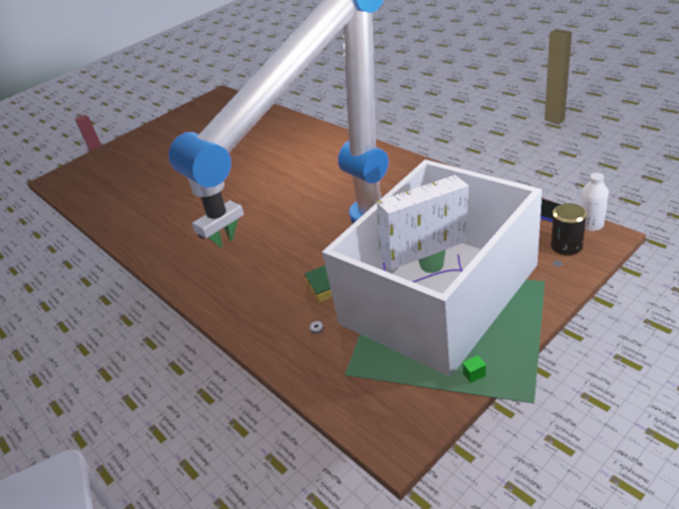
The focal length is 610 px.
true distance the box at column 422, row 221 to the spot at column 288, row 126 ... 1.05 metres
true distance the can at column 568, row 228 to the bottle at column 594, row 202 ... 0.12 metres
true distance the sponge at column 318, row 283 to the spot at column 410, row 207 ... 0.33 metres
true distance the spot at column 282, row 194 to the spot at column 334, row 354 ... 0.70 metres
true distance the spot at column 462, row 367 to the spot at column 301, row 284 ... 0.48 metres
